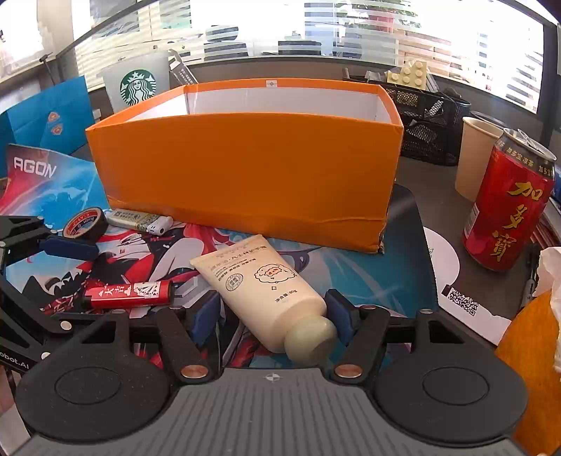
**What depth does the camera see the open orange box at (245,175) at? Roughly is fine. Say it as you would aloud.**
nineteen centimetres

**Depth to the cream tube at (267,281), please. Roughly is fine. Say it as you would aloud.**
thirteen centimetres

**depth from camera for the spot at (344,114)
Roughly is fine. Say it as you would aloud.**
thirty-one centimetres

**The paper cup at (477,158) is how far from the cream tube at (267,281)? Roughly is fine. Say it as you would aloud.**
twenty-eight centimetres

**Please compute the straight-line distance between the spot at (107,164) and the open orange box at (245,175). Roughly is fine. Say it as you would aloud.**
sixteen centimetres

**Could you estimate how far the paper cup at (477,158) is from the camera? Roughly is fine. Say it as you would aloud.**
twenty-three centimetres

